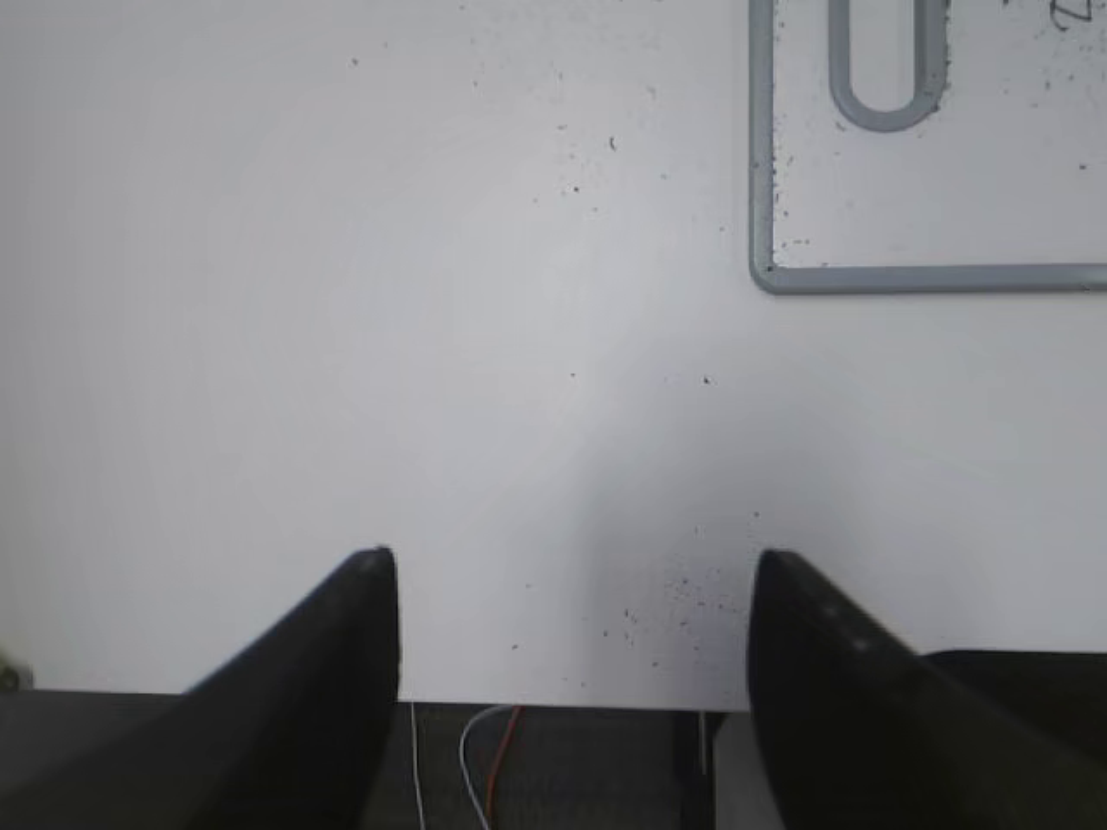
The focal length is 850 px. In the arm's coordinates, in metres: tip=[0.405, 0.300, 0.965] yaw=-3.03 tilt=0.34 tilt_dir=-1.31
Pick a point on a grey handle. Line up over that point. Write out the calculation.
Grey handle: pixel (931, 47)
Spot straight below the gripper: (593, 466)
Offset right in the picture ≈ 0.118 m
Offset up in the picture ≈ 0.152 m
Picture right, in the arm's axes = (cos(yaw), sin(yaw)) = (cos(-3.03), sin(-3.03)) = (-0.994, -0.111)
Picture up, in the arm's axes = (-sin(yaw), cos(yaw)) = (0.111, -0.994)
Move = offset right × picture right + offset up × picture up = 0.118 × (-0.994, -0.111) + 0.152 × (0.111, -0.994) = (-0.100, -0.164) m
Target = tip + move = (0.405, 0.300) + (-0.100, -0.164) = (0.305, 0.136) m
Distance to move = √((-0.100)² + (-0.164)²) = 0.192 m
Already lined up (within 0.02 m)? 0.192 ≥ 0.02, so no
